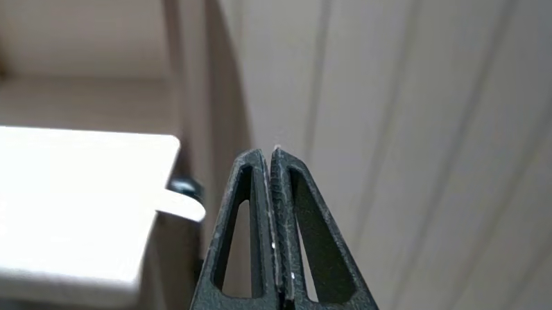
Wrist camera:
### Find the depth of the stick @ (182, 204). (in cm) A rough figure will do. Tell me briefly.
Roughly 48 cm.

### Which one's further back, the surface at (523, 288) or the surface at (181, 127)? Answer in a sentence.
It's the surface at (523, 288).

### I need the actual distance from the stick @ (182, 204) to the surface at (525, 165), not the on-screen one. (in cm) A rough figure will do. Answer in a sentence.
I'd say 66 cm.

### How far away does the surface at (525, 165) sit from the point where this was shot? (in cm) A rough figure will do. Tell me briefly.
Estimated at 85 cm.

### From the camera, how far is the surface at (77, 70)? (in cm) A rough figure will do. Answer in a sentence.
It's 69 cm away.

